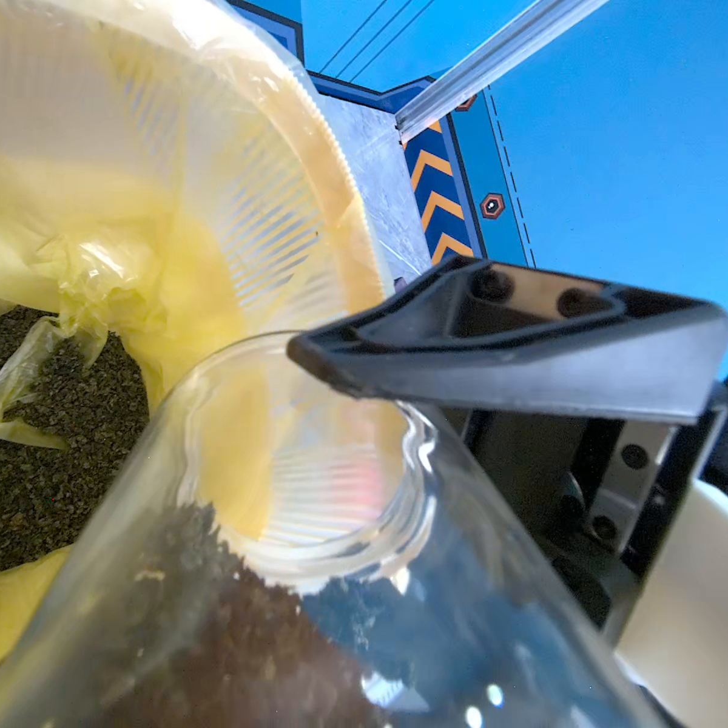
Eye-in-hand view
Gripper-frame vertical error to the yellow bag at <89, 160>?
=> 0.079 m up.
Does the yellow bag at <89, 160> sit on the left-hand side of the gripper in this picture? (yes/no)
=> Yes.
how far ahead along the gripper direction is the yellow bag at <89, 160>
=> 0.139 m.
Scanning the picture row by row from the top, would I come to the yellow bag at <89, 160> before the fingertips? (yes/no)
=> Yes.
